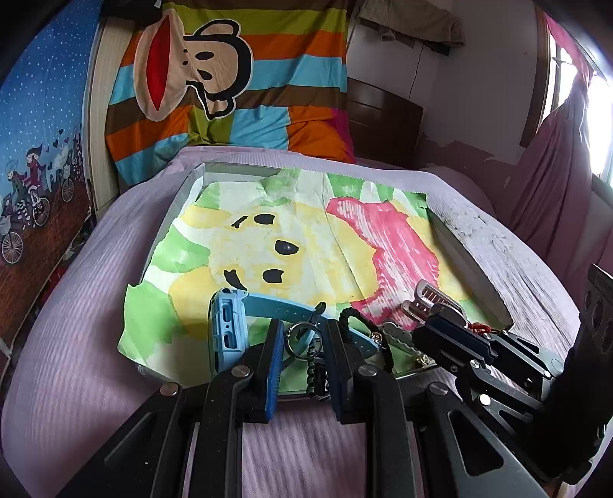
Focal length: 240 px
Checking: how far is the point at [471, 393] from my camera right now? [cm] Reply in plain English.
Relative to the camera, the point at [471, 393] sits at a depth of 9.0 cm.
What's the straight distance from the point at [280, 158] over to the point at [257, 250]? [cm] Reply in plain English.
The distance separating the point at [280, 158] and the point at [257, 250] is roughly 24.5 cm.
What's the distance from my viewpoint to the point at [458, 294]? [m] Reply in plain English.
The estimated depth of the point at [458, 294] from the camera is 0.244 m.
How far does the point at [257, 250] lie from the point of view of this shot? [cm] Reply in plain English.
Along the camera's viewing axis, the point at [257, 250] is 20.5 cm out.
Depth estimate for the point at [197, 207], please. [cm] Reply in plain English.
The camera is separated from the point at [197, 207] by 22.0 cm.
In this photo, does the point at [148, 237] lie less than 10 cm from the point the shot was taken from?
No
